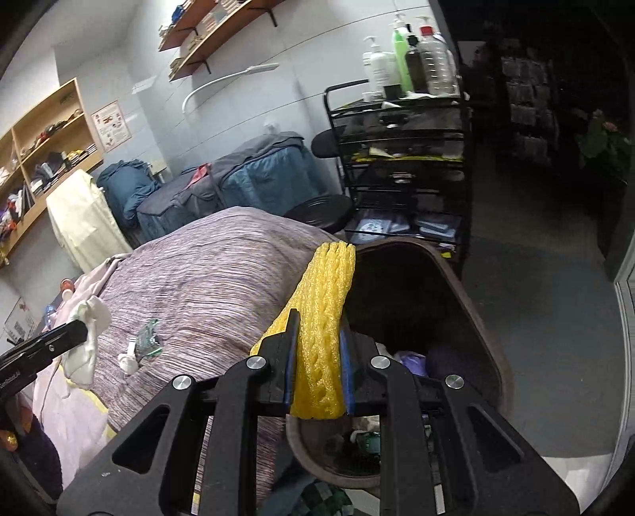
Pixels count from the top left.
depth reading for the point at column 199, row 144: 1.84 m
depth reading for the point at column 327, row 135: 0.95 m
depth reading for the point at column 305, row 436: 0.18 m
depth reading for the point at column 216, row 339: 0.22 m
depth reading for the point at column 141, row 210: 1.62 m
depth reading for the point at column 272, row 73: 1.03 m
range to the point at column 276, row 375: 0.07 m
the point at column 327, row 135–the point at column 272, row 73 distance: 0.57 m
